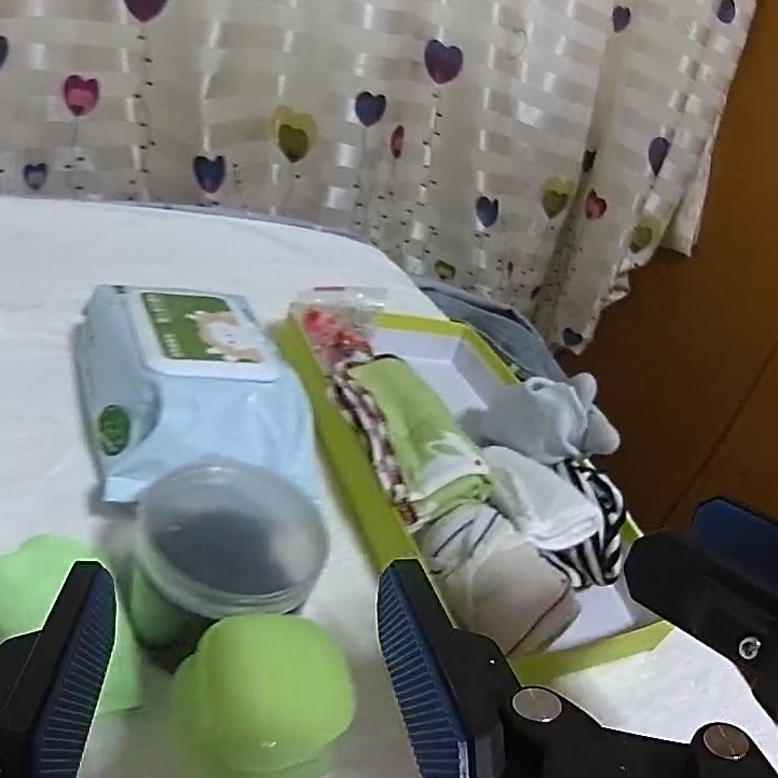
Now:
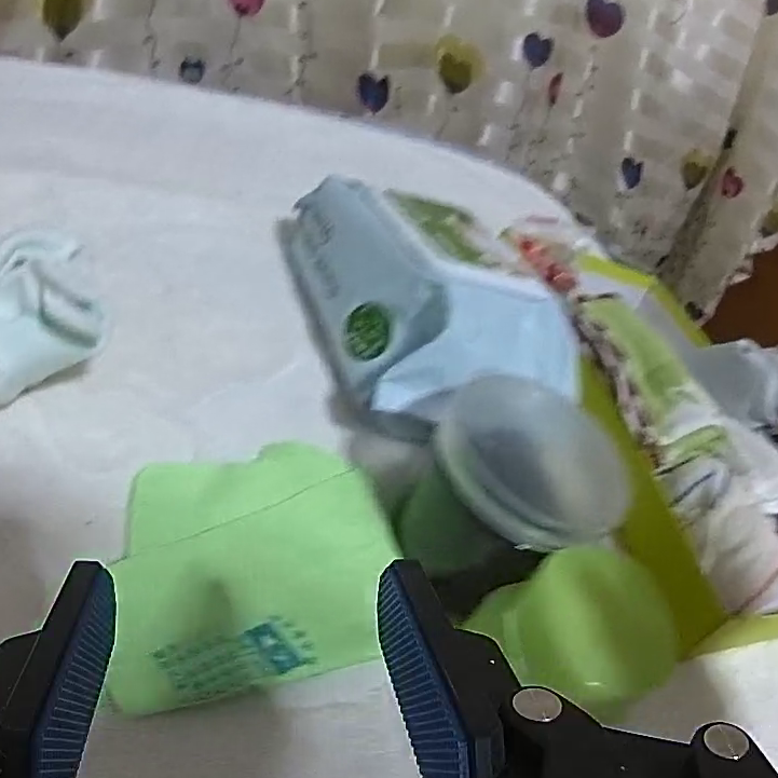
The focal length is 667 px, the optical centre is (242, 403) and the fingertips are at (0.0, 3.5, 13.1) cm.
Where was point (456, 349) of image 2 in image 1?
[172, 441]
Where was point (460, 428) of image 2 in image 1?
[149, 518]
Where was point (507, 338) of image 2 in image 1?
[232, 423]
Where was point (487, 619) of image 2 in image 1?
[179, 686]
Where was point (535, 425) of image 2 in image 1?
[226, 508]
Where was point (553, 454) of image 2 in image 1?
[244, 531]
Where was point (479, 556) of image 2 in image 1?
[174, 629]
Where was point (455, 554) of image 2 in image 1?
[161, 627]
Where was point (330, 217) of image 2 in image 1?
[94, 325]
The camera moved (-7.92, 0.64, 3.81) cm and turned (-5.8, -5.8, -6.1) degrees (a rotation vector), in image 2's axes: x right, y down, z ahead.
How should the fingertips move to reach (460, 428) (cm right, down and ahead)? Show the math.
Match in image 1: (149, 518)
Lens distortion: small
With the camera's turn undone = (149, 518) rotated by (5.8, 5.8, 6.1) degrees = (210, 442)
Shift in x = 210 - 460 = -250 px
Pixels from centre = 210 - 242 = -32 px
Depth = (focal length × move right - pixels from centre × move ahead) / shift = (667 × (-7.92) - (-32) × 3.81) / (-250) = (-5282.64 - (-121.92)) / (-250) = -5160.72 / (-250) = 20.6 cm
Right of the camera ≈ 7.0 cm
Down from the camera ≈ 0.8 cm
From the fingertips = (right, down, depth) - fingertips = (7.0, 0.8, 20.6) - (0.0, 3.5, 13.1) = (7.0, -2.7, 7.5) cm
Between the fingers? no
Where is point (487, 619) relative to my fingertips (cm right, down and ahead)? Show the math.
Match in image 1: (179, 686)
Lens distortion: too large to triangulate
Estimated depth ≈ 17.5 cm
Right of the camera ≈ 7.0 cm
Down from the camera ≈ 6.2 cm
From the fingertips = (right, down, depth) - fingertips = (7.0, 6.2, 17.5) - (0.0, 3.5, 13.1) = (7.0, 2.7, 4.4) cm
Between the fingers? no
